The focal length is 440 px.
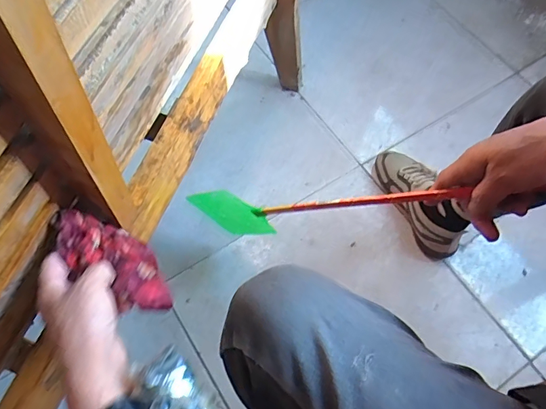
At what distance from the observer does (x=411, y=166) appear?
886 mm

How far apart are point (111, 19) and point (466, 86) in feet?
3.009

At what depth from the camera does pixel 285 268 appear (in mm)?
419

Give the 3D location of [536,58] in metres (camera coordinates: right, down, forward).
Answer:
(0.692, -0.384, 1.148)

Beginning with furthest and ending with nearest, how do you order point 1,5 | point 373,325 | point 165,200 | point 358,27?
1. point 358,27
2. point 165,200
3. point 373,325
4. point 1,5

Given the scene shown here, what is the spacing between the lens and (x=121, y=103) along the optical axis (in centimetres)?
49.8

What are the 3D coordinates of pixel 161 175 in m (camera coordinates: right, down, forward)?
(-0.152, -0.040, 0.595)

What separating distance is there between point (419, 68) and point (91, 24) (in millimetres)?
910

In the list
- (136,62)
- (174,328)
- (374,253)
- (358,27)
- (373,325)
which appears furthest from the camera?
(358,27)

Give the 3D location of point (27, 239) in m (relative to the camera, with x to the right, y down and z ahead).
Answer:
(-0.237, 0.034, 0.421)

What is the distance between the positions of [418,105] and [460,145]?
0.133 metres

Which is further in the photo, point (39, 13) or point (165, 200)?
point (165, 200)

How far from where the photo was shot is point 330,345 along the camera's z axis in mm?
365

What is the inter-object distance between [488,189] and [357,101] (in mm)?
671

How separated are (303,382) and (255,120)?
735 mm

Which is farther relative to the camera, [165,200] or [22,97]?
[165,200]

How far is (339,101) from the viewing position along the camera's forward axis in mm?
1026

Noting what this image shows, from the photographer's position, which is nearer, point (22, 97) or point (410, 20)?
point (22, 97)

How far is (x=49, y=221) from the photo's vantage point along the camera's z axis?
17.30 inches

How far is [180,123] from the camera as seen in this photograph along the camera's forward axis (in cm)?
60.8

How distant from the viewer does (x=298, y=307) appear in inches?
15.08

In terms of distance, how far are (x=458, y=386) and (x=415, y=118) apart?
2.421 ft

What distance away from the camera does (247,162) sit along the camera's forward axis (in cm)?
92.6
